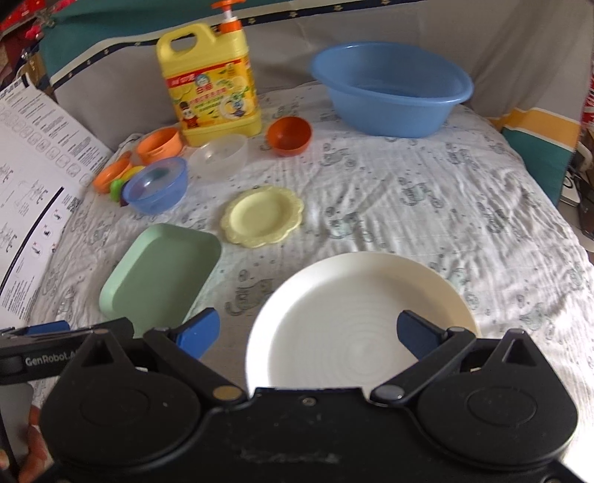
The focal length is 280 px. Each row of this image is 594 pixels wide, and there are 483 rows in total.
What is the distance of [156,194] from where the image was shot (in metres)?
0.318

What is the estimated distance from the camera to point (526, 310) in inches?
8.10

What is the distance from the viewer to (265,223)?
31.9 centimetres

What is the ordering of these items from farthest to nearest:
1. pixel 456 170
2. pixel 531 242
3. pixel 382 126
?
pixel 382 126 → pixel 456 170 → pixel 531 242

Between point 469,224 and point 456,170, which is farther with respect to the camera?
point 456,170

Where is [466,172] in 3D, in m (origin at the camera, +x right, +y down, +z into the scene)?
(0.229, -0.105, 0.341)

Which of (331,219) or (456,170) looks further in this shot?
(456,170)

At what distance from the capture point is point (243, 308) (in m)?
0.253

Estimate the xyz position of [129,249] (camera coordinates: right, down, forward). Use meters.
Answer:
(-0.229, 0.006, 0.303)

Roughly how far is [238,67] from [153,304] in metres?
0.361

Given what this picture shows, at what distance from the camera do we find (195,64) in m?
0.340

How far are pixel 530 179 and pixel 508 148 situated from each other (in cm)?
8.3

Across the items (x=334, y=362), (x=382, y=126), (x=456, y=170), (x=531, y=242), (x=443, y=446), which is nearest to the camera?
(x=443, y=446)

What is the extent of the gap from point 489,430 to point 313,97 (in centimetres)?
55.3

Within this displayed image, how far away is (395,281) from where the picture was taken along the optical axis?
242 millimetres

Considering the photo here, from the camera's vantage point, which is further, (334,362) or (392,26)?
(392,26)

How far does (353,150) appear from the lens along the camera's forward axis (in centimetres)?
39.2

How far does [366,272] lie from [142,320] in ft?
0.792

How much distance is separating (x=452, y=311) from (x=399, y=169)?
0.711 feet

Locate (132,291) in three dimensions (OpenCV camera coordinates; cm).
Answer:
(-20.8, 5.5, 27.8)

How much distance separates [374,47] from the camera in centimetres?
43.8

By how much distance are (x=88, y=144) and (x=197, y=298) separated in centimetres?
67.1

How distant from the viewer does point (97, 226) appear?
0.369 m
